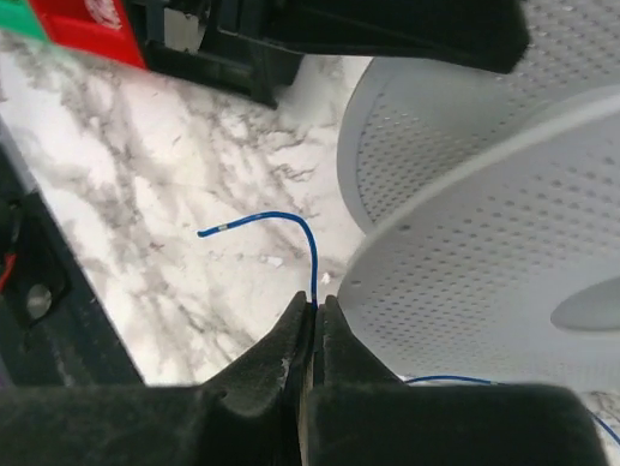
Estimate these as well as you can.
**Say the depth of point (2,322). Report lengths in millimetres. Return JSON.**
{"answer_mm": 465}

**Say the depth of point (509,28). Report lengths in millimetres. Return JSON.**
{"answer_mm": 126}

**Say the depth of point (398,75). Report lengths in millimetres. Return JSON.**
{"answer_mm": 145}

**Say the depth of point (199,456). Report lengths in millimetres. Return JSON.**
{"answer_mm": 38}

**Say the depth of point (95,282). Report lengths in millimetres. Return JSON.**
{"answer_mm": 419}

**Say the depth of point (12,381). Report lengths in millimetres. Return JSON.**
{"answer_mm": 451}

